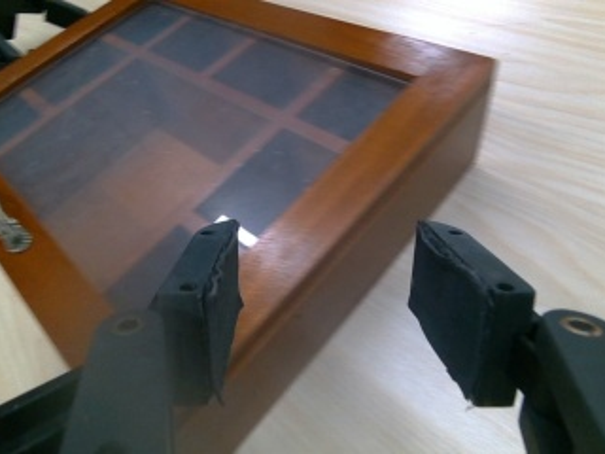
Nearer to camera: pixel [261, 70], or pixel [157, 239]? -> pixel [157, 239]
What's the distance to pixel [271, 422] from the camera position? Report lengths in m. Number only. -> 0.168
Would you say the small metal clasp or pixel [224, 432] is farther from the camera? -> small metal clasp
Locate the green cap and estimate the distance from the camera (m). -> Not found.
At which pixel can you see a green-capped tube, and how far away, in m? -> No green-capped tube in view.
